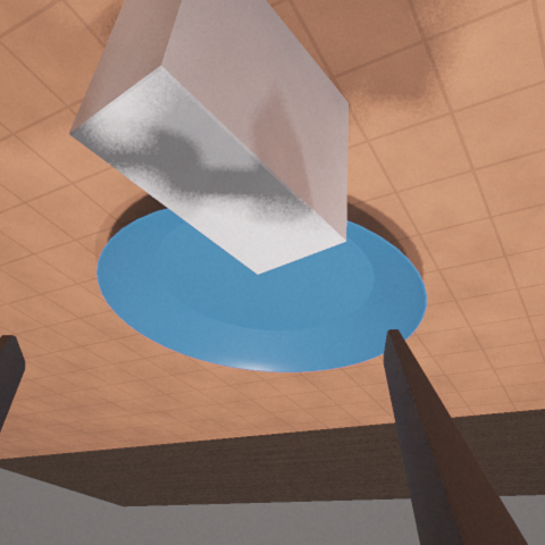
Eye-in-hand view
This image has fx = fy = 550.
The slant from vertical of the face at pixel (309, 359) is 54 degrees.
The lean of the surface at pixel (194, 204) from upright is 90 degrees.
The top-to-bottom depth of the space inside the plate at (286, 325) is 2.4 cm.
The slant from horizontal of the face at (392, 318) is 34 degrees.
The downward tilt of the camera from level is 33 degrees.
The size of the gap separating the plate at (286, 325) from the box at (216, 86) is 1.8 cm.
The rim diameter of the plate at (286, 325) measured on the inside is 23.3 cm.
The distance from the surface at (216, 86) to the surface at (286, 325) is 30.9 cm.
